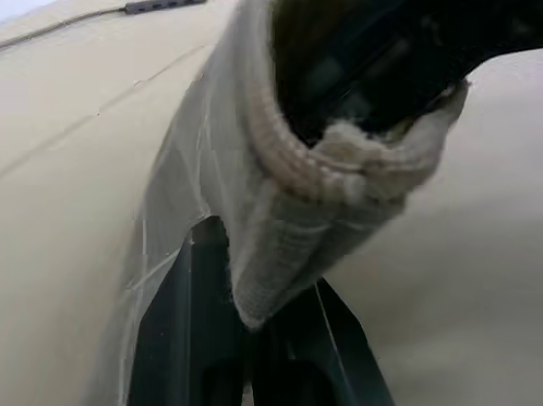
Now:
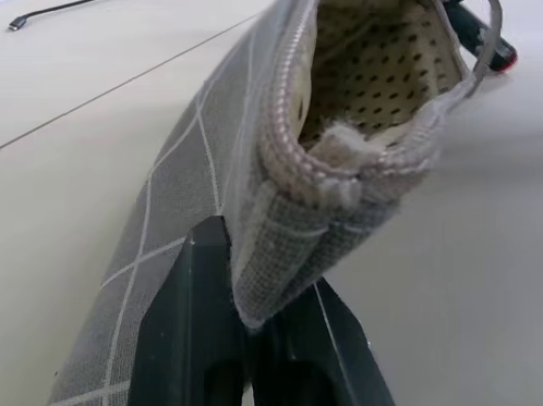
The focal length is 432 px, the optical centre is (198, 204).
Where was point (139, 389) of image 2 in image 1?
on the gripper
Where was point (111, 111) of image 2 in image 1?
[64, 157]
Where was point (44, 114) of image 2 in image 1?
out of view
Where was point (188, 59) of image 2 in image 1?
[148, 89]
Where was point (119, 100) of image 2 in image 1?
[73, 144]
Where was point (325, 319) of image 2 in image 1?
on the gripper
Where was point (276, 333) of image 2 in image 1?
on the gripper
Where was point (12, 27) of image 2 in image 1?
out of view
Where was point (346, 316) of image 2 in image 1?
on the gripper
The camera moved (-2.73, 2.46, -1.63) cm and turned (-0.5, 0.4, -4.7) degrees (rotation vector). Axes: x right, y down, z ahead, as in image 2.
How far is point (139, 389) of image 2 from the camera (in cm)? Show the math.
In image 1: it moves with the camera, so can't triangulate
Estimated depth: about 5.6 cm
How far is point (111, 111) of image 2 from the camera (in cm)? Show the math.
In image 1: (64, 157)
Lens distortion: small
Without the rotation = (64, 157) rotated by (0.5, -0.4, 4.7) degrees = (65, 142)
Disparity in x = 65 - 111 = -46 px
Pixels from centre = 65 - 198 = -133 px
Depth = (focal length * move right - pixels from centre * move ahead) / disparity = (432 * (-2.73) - (-133) * (-1.63)) / (-46) = (-1179.36 - 216.79) / (-46) = -1396.15 / (-46) = 30.4 cm
